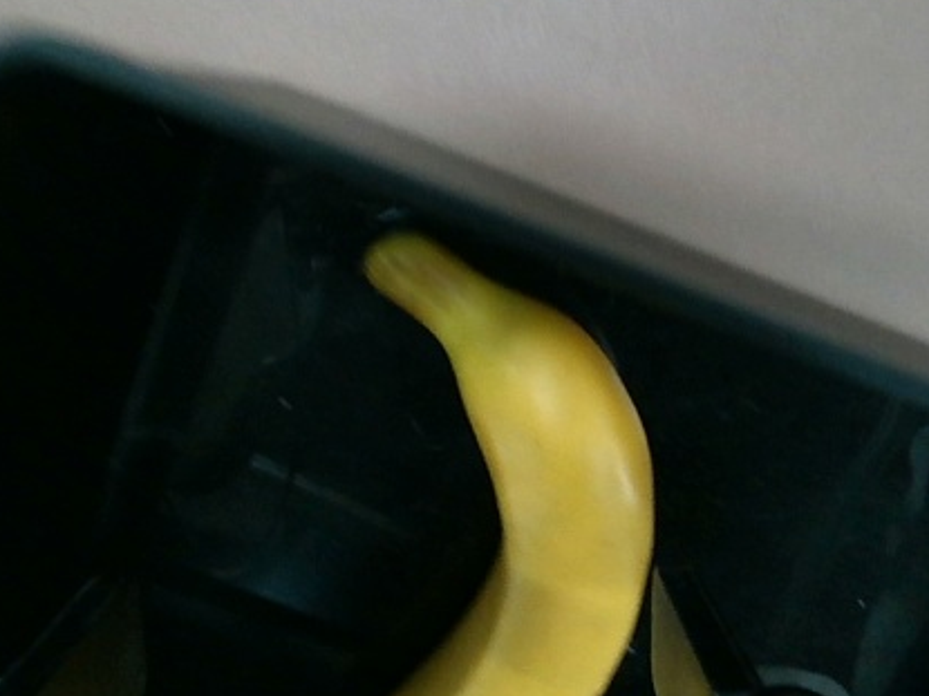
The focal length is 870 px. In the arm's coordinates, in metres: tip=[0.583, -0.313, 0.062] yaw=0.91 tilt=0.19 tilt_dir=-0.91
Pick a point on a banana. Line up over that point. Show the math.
Banana: at (562, 466)
Spot straight below the gripper: (429, 426)
Gap right in the image ≈ 0.032 m
Gap up in the image ≈ 0.007 m, ignoring height (the point only appears below the landing spot because of the viewpoint)
Image right, in the arm's axes = (cos(yaw), sin(yaw)) = (cos(0.91), sin(0.91)) = (0.614, 0.790)
Image up, in the arm's axes = (-sin(yaw), cos(yaw)) = (-0.790, 0.614)
Move = gap right · image right + gap up · image up = 0.032 · (0.614, 0.790) + 0.007 · (-0.790, 0.614) = (0.014, 0.030) m
Target = tip + move = (0.583, -0.313) + (0.014, 0.030) = (0.597, -0.283) m
Distance to move = √(0.014² + 0.030²) = 0.033 m
Lined up already (within 0.02 m)? 0.033 ≥ 0.02, so no
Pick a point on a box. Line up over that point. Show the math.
Box: at (784, 332)
Spot straight below the gripper: (429, 426)
Gap right in the image ≈ 0.064 m
Gap up in the image ≈ 0.055 m
Image right, in the arm's axes = (cos(yaw), sin(yaw)) = (cos(0.91), sin(0.91)) = (0.614, 0.790)
Image up, in the arm's axes = (-sin(yaw), cos(yaw)) = (-0.790, 0.614)
Move = gap right · image right + gap up · image up = 0.064 · (0.614, 0.790) + 0.055 · (-0.790, 0.614) = (-0.004, 0.084) m
Target = tip + move = (0.583, -0.313) + (-0.004, 0.084) = (0.579, -0.229) m
Distance to move = √((-0.004)² + 0.084²) = 0.084 m
Lined up already (within 0.02 m)? 0.084 ≥ 0.02, so no
